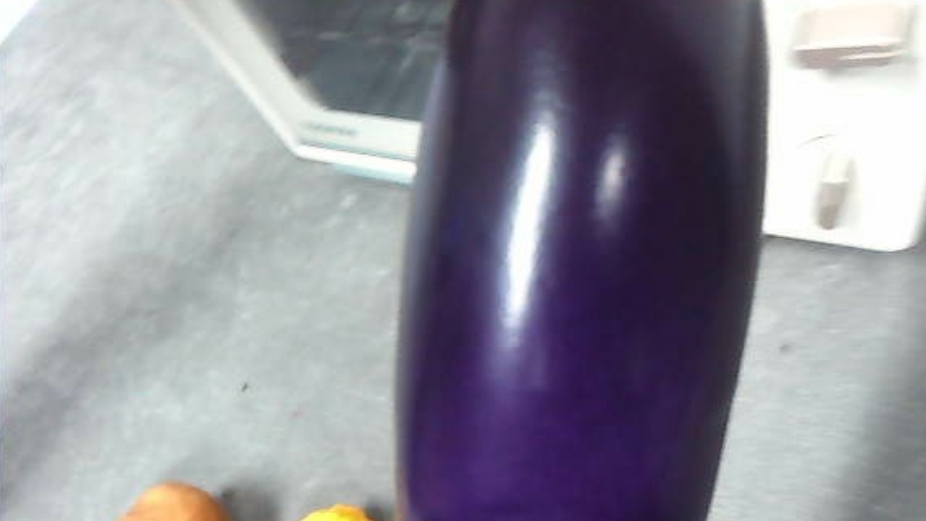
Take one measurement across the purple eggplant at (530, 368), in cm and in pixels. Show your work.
True span ≈ 4.0 cm
Edges: (398, 361), (735, 381)
Apparent span = √((735 - 398)² + (381 - 361)²) = 338 px
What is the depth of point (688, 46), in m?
0.07
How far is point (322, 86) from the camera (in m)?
0.41
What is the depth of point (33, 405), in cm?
48.5
